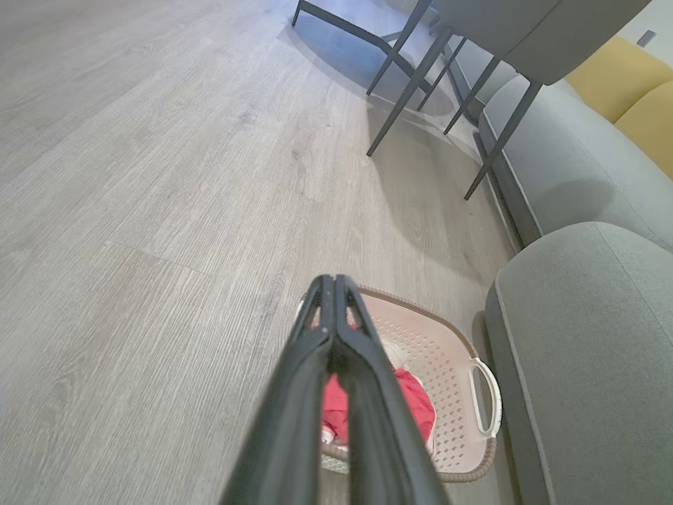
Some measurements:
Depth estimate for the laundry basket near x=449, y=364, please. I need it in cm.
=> approximately 55.7 centimeters
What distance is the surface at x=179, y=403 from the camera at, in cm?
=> approximately 46.1 centimeters
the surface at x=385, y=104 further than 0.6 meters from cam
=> yes
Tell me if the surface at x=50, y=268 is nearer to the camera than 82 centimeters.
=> yes
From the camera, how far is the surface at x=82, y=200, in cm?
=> approximately 59.2 centimeters
